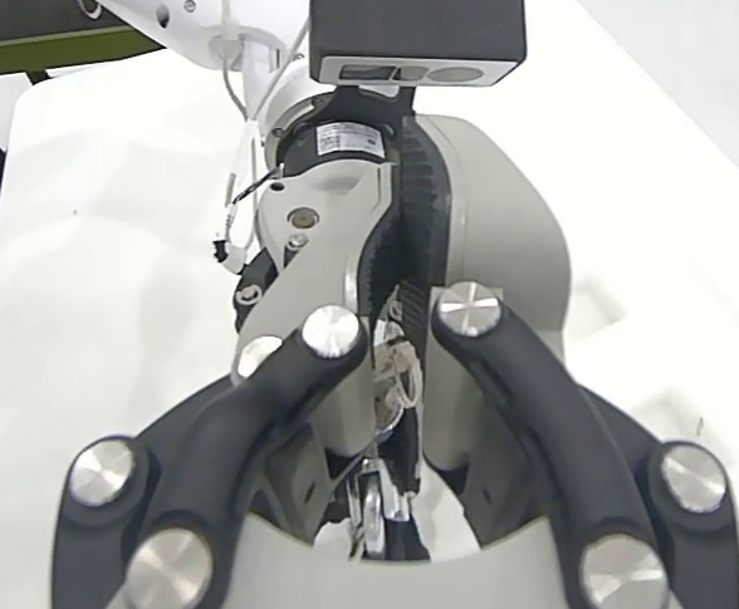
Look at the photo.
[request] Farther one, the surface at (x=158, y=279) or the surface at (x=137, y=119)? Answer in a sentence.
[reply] The surface at (x=137, y=119) is the more distant one.
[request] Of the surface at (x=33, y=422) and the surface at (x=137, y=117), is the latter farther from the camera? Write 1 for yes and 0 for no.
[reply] 1
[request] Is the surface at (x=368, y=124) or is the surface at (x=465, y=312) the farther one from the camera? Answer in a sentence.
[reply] I'd go with the surface at (x=368, y=124).
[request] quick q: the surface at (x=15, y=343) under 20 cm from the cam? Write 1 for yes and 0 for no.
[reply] 0
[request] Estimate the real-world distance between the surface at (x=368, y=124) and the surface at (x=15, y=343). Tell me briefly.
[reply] Close to 34.6 cm.
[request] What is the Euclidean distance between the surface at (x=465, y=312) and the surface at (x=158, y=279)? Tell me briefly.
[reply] About 42.3 cm, straight-line.
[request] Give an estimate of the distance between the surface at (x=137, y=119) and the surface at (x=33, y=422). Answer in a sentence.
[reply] I'd say 28.1 cm.
